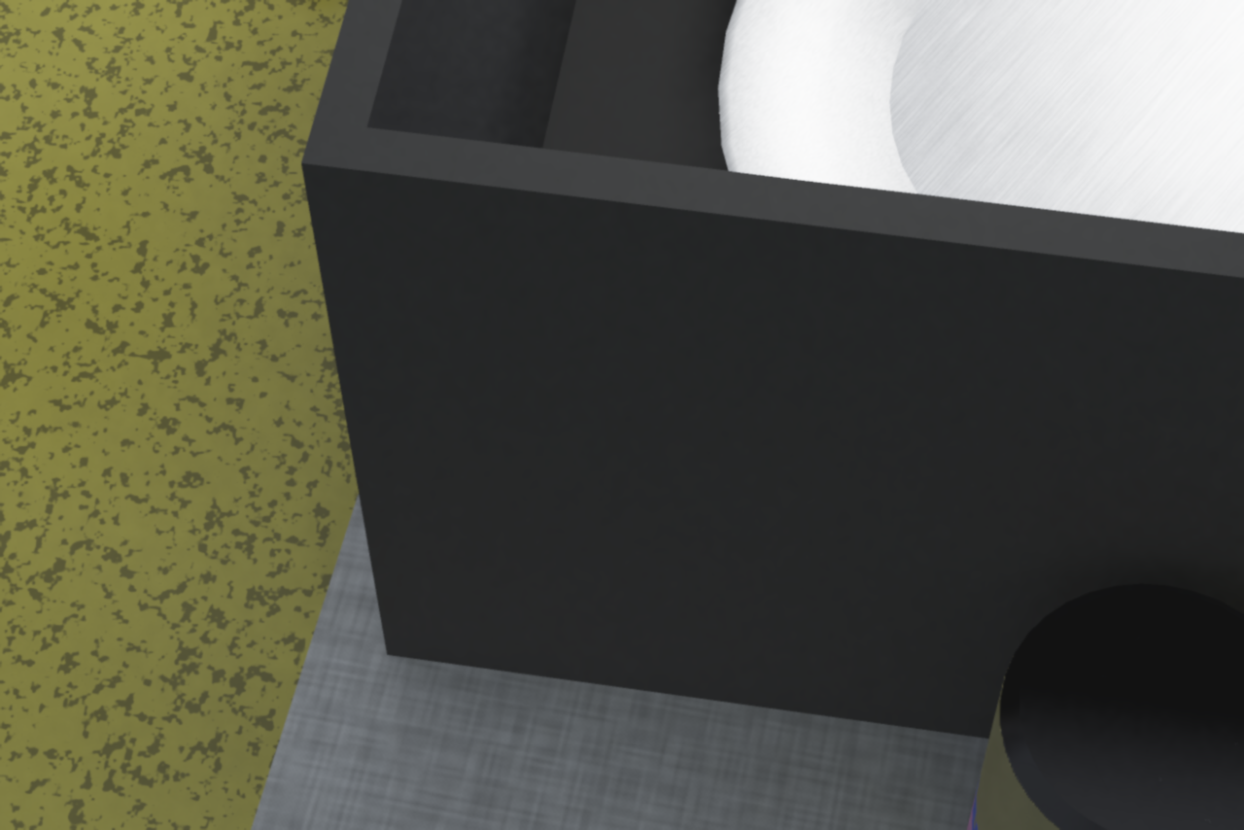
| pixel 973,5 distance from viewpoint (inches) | 30.1 |
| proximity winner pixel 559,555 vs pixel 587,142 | pixel 559,555 |
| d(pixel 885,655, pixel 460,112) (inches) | 7.2 |
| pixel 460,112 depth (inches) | 26.4 |
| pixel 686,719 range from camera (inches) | 28.5 |
